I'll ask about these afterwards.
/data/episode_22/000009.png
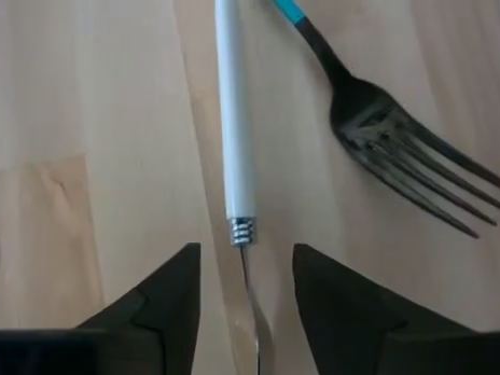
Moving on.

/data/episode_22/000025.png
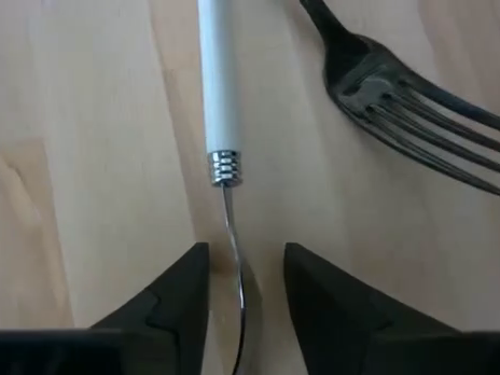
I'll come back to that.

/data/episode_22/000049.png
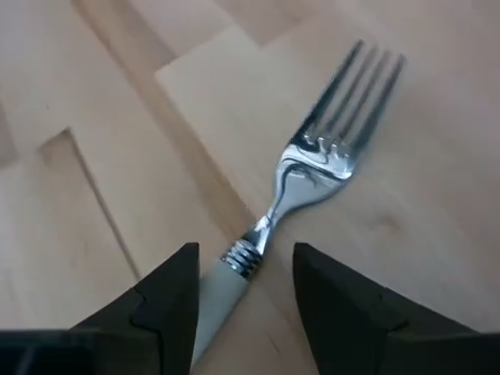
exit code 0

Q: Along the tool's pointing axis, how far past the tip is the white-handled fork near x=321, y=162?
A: 1.5 cm
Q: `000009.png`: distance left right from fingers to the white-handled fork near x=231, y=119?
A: left: 0.5 cm
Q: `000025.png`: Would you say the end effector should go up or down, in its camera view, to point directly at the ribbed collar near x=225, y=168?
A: up
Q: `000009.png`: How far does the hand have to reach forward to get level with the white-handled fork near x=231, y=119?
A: 3.0 cm
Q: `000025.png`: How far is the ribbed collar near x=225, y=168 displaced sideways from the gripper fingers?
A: left: 0.7 cm
